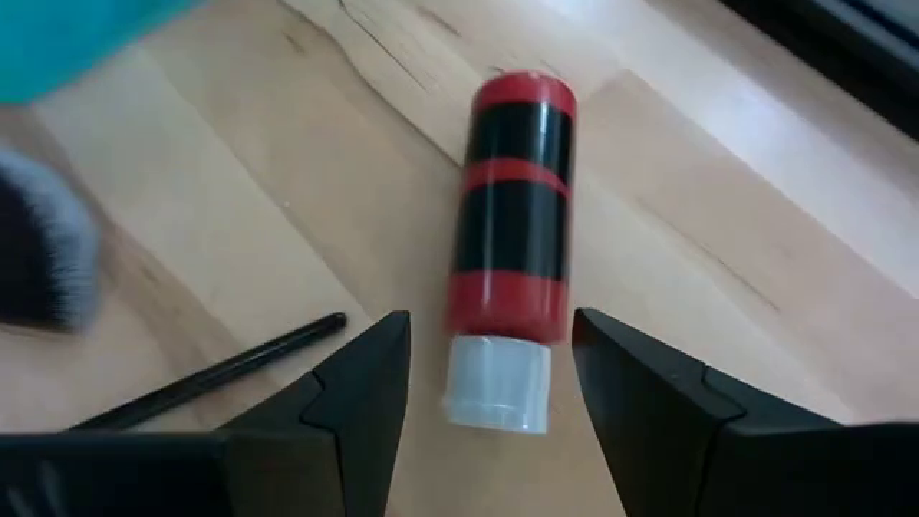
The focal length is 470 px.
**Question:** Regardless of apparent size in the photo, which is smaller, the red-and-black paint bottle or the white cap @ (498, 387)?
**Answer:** The white cap

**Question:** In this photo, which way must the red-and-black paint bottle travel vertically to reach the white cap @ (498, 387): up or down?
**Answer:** Down

